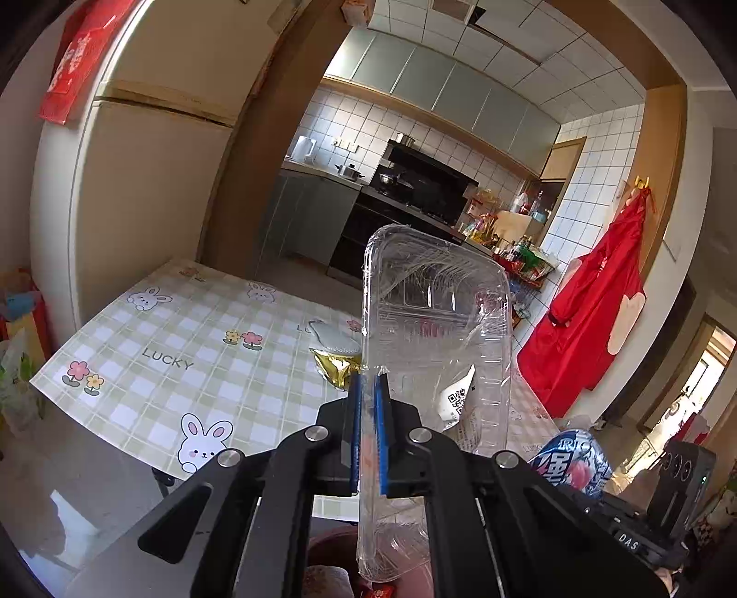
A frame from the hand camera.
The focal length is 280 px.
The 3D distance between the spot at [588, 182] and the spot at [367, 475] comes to two thousand one hundred sixteen millimetres.
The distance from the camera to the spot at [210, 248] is eight hundred forty-three millimetres.
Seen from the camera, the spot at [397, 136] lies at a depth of two thousand two hundred fifty-five millimetres.
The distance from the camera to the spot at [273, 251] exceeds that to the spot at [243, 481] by one thousand seven hundred ten millimetres.
